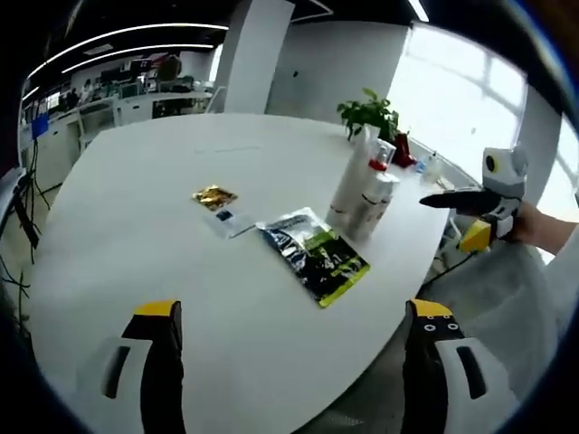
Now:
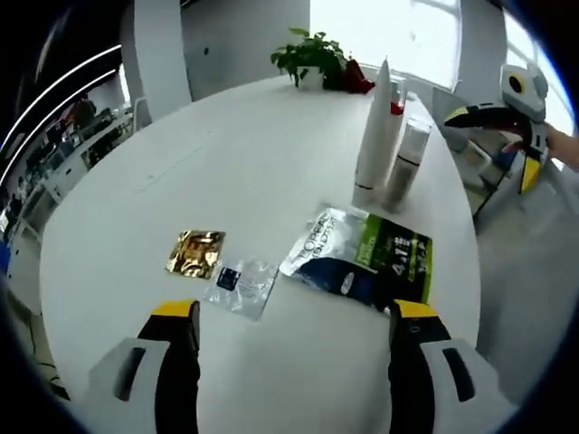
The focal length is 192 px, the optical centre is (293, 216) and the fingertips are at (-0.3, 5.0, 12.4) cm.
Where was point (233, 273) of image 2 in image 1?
[229, 214]
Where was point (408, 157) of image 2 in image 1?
[367, 196]
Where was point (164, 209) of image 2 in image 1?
[208, 169]
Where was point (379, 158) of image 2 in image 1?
[348, 192]
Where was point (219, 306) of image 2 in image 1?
[208, 224]
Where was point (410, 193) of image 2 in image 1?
[373, 233]
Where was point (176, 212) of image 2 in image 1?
[215, 174]
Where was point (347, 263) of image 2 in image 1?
[296, 242]
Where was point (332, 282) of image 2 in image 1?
[280, 245]
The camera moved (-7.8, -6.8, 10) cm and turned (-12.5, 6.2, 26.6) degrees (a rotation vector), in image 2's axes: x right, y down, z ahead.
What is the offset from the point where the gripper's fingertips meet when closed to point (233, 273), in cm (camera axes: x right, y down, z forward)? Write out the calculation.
In image 1: (229, 214)
Lens distortion: small
Without the rotation = (229, 214) rotated by (12.5, -6.2, -26.6) degrees = (201, 208)
Parallax in y = 208 - 273 = -65 px
Pixels from centre = 208 - 216 = -8 px
Depth = (focal length * move down - pixels from centre * move ahead) / parallax = (192 * (-6.8) - (-8) * 10) / (-65) = (-1305.6 - (-80)) / (-65) = -1225.6 / (-65) = 18.9 cm
Right of the camera ~ -6.3 cm
Down from the camera ~ 5.9 cm
Offset = (right, down, depth) - fingertips = (-6.3, 5.9, 18.9) - (-0.3, 5.0, 12.4) = (-6.0, 0.9, 6.5) cm
Would closing now pinch that exact spot? no
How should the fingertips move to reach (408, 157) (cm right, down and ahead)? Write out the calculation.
In image 1: (367, 196)
Lens distortion: too large to triangulate
Depth ~ 17.4 cm
Right of the camera ~ 12.4 cm
Down from the camera ~ -6.4 cm
Offset = (right, down, depth) - fingertips = (12.4, -6.4, 17.4) - (-0.3, 5.0, 12.4) = (12.7, -11.4, 5.0) cm
Would closing now pinch that exact spot? no
